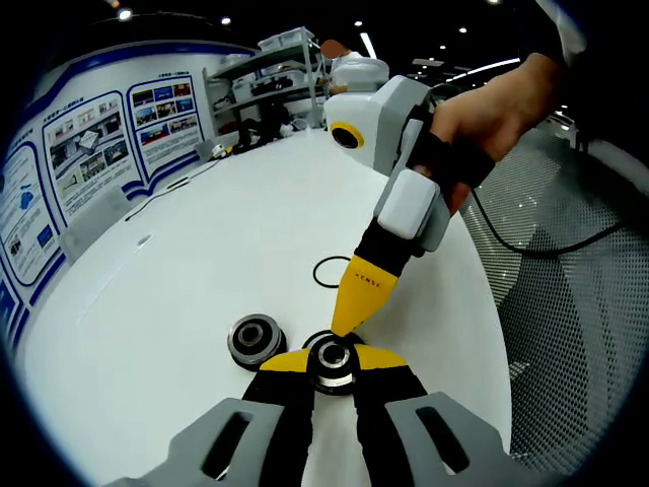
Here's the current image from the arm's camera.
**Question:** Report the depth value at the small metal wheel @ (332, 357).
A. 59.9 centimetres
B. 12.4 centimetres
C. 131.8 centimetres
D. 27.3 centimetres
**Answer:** B.

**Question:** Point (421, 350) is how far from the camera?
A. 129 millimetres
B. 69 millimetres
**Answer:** A.

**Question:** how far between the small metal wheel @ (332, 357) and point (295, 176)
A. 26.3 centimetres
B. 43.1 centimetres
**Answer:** B.

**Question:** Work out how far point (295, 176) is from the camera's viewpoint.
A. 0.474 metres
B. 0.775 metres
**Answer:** A.

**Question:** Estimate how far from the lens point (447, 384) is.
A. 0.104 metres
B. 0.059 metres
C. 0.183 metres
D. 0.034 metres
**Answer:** A.

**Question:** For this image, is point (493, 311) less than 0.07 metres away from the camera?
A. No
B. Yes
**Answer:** A.

